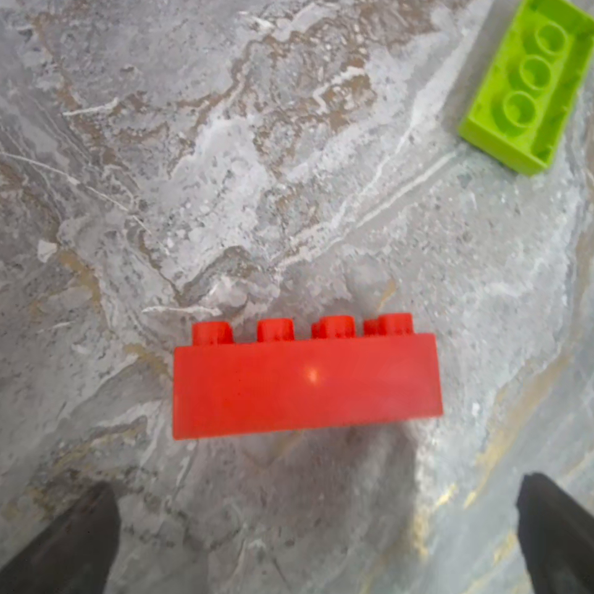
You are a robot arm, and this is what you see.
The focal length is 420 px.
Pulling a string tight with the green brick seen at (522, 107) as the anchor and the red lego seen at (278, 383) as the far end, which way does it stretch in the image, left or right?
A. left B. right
A. left
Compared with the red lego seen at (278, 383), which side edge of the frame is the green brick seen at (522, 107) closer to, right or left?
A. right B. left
A. right
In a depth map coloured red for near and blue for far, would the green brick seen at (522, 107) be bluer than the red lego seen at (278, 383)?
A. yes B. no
A. yes
